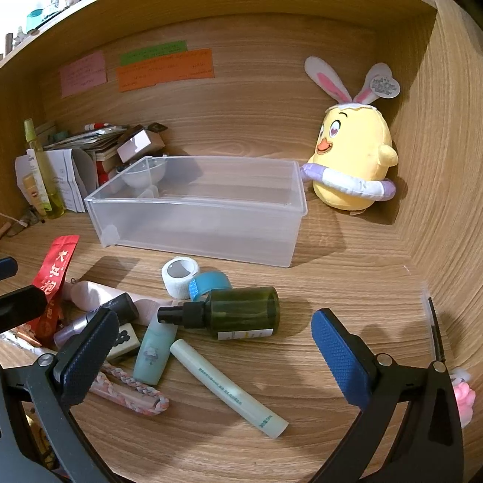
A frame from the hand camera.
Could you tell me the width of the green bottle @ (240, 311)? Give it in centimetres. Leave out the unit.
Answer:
4.0
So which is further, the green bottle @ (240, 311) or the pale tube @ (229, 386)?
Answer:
green bottle
